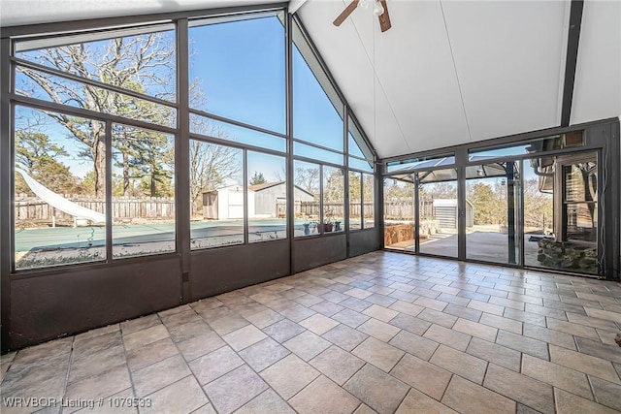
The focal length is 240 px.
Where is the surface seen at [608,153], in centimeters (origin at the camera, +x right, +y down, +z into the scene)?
(502, -90, 399)

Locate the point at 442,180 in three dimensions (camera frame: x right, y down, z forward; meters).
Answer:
(3.22, -0.64, 5.77)

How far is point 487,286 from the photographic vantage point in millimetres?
3742

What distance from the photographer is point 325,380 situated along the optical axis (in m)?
1.76

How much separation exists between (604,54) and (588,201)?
8.05 feet

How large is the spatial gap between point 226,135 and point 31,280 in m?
2.70

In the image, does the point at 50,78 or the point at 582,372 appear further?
the point at 50,78

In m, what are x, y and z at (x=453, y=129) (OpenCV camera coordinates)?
(3.09, -1.68, 5.12)

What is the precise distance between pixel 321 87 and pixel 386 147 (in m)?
2.33

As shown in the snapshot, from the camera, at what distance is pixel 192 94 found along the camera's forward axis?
336 centimetres

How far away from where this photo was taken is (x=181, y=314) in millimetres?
2871

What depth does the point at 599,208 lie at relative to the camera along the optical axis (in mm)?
4113

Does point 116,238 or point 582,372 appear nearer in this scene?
point 582,372

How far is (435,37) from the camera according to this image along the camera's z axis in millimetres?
3840

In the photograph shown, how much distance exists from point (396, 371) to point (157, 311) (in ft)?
9.12

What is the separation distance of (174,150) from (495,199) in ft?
20.2

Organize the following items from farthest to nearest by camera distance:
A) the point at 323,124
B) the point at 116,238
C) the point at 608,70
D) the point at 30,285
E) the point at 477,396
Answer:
the point at 323,124 → the point at 608,70 → the point at 116,238 → the point at 30,285 → the point at 477,396

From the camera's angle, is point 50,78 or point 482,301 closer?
point 50,78

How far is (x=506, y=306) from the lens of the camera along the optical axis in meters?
2.98

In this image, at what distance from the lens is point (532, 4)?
3078 mm

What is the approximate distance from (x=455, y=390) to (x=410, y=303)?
150cm

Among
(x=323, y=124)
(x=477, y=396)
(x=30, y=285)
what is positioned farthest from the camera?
(x=323, y=124)

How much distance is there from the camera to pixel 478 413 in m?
1.46
